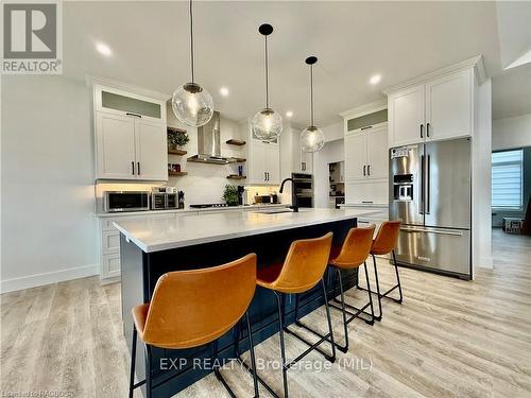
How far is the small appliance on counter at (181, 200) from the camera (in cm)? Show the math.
Endpoints: (181, 190), (181, 209)
Physical size: about 32.3 cm
Size in the image = 209 - 190 = 19 px
Focal length: about 230 px
Depth = focal length * physical size / size in the image = 230 * 32.3 / 19 = 391.0 cm
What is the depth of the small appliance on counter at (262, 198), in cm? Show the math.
Endpoints: (254, 198), (271, 198)
Physical size: about 39.2 cm
Size in the image = 271 - 254 = 17 px
Depth = focal length * physical size / size in the image = 230 * 39.2 / 17 = 530.4 cm
